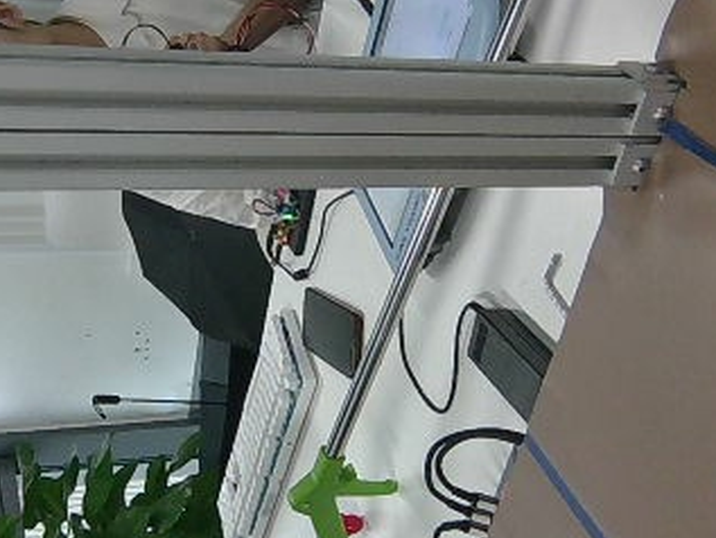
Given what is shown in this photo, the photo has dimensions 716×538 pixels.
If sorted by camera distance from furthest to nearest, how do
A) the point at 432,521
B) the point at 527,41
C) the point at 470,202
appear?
the point at 432,521, the point at 470,202, the point at 527,41

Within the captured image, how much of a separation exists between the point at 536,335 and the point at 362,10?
450 millimetres

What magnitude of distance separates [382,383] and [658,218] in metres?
0.544

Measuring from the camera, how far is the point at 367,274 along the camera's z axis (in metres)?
1.124

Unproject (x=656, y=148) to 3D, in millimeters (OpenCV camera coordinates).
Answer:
(159, -65, 585)

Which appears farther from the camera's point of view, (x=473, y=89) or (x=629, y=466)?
(x=629, y=466)

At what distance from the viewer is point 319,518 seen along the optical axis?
1.053m

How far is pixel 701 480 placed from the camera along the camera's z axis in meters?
0.579

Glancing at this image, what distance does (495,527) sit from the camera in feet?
2.528

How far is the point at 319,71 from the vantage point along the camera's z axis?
496 millimetres

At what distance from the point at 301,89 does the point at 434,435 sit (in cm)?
57.5

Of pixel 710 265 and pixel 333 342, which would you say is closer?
pixel 710 265

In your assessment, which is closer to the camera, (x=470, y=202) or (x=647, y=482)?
(x=647, y=482)

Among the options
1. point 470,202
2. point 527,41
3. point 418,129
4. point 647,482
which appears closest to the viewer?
point 418,129

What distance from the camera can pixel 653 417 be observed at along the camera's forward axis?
0.610 meters

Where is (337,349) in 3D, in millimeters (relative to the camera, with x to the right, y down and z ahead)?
(-23, 91, 1190)

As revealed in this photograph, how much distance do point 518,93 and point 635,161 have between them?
0.089m

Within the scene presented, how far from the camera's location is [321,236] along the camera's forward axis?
4.077ft

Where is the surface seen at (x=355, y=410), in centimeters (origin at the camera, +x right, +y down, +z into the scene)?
(-0.2, 13.1, 97.8)

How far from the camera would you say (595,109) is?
1.850 ft

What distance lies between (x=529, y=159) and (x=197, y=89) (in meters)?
0.186

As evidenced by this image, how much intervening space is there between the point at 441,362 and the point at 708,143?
464 millimetres

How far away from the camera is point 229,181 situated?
0.503 metres
